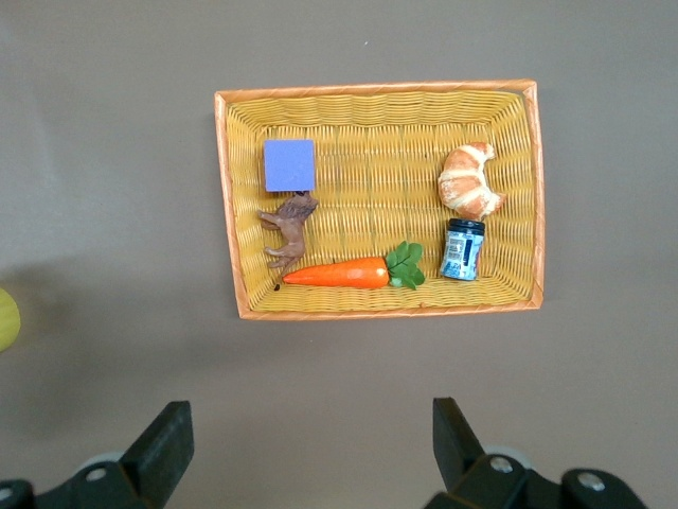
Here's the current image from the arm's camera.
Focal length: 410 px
The purple cube at [289, 165] and the spot at pixel [254, 283] are 158 millimeters apart.
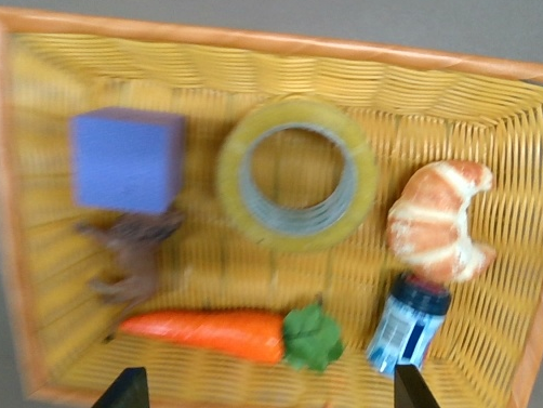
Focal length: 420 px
The croissant at [439, 222] and the spot at pixel [465, 363] are 151 millimeters apart.
